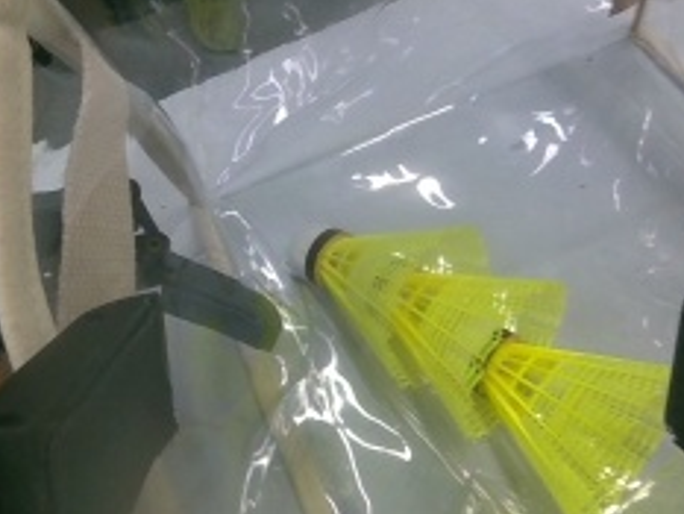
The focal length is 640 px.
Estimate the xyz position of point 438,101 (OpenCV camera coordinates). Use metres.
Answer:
(0.050, -0.079, 0.328)

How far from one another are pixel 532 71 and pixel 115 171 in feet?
0.778

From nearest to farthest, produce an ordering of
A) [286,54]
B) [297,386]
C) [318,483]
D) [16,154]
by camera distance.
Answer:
[16,154] → [318,483] → [297,386] → [286,54]

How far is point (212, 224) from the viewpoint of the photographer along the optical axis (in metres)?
0.313

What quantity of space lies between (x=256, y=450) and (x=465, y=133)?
17.9 centimetres

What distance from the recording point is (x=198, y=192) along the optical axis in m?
0.312

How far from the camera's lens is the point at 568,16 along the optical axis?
34.1 centimetres

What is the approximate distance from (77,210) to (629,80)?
273mm

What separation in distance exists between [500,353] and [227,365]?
0.120 meters

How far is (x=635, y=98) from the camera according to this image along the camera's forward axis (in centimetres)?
30.8

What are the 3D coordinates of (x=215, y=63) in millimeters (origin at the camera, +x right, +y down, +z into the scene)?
(-72, -110, 370)

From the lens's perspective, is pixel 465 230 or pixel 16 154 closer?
pixel 16 154

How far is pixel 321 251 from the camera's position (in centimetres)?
26.6

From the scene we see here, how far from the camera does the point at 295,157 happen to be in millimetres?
327

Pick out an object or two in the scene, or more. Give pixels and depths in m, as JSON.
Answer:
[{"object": "shuttlecocks", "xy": [474, 342], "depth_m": 0.228}]

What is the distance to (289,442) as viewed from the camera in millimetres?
250

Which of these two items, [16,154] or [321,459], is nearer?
[16,154]

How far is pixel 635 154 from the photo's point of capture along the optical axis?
0.293 m
